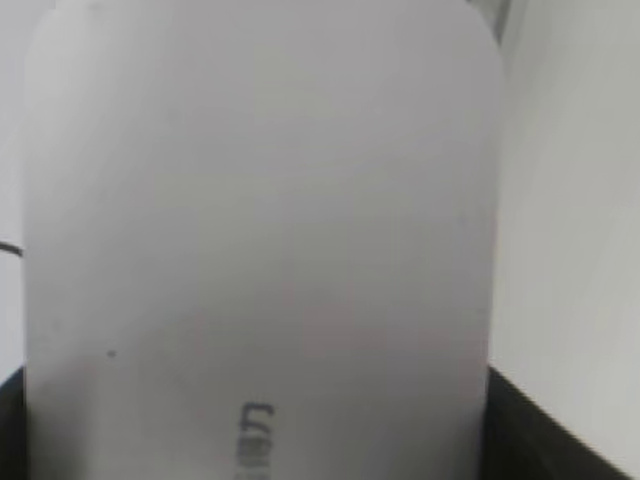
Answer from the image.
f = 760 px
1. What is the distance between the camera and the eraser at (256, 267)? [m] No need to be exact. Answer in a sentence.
The eraser at (256, 267) lies at roughly 0.09m from the camera.
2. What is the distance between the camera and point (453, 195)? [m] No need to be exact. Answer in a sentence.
Point (453, 195) lies at roughly 0.10m from the camera.
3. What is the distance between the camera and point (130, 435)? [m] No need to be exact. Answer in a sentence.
Point (130, 435) lies at roughly 0.10m from the camera.
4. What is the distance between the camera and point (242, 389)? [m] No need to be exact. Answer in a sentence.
Point (242, 389) lies at roughly 0.10m from the camera.
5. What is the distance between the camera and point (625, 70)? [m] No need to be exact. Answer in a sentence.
Point (625, 70) lies at roughly 0.25m from the camera.
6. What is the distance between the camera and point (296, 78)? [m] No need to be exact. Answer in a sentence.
Point (296, 78) lies at roughly 0.09m from the camera.
